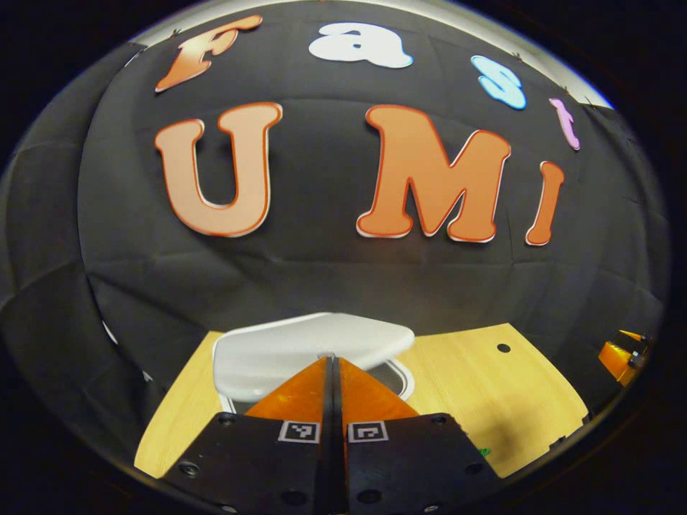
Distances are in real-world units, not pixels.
Query: The spot at pixel (337,149) is how far from the spot at pixel (391,227)?
Result: 21.3 cm
Query: Need depth of the spot at pixel (391,227) from the camera.
Result: 47.8 cm
Query: Could you estimate how far the spot at pixel (337,149) is from the camera?
Result: 39.9 cm
Query: For the log: distance between the spot at pixel (192,263) and the spot at pixel (184,386)?
Result: 39.9 cm
Query: What is the distance between the camera and the spot at pixel (169,398)?
Result: 35.4 cm
